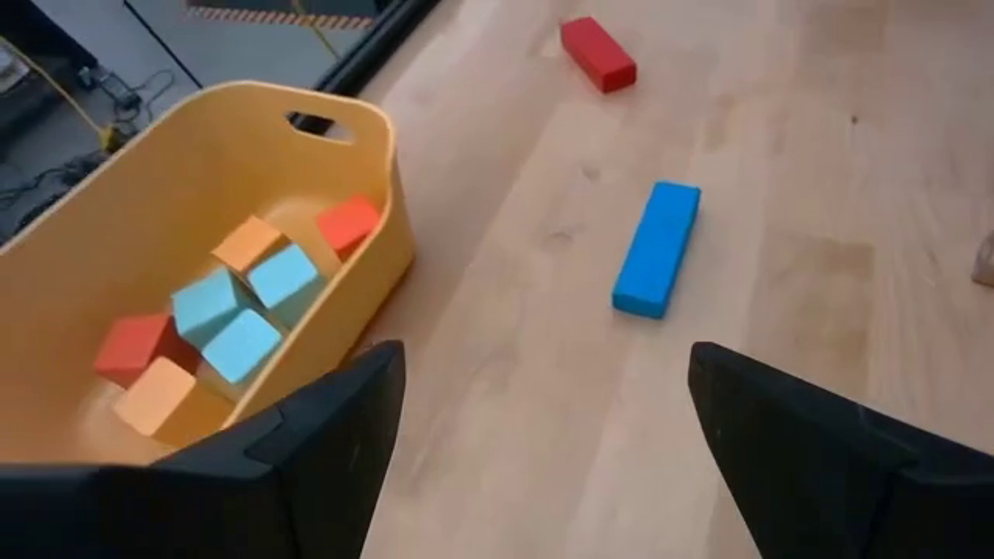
- In the camera view, which side of the orange-red block at (143, 339), right or left, faces away from the gripper?
- Left
- Someone sharing the camera's viewpoint is told to glance toward the orange-red block at (143, 339). With 12 o'clock straight ahead, should they glance nearer 3 o'clock or 9 o'clock?
- 9 o'clock
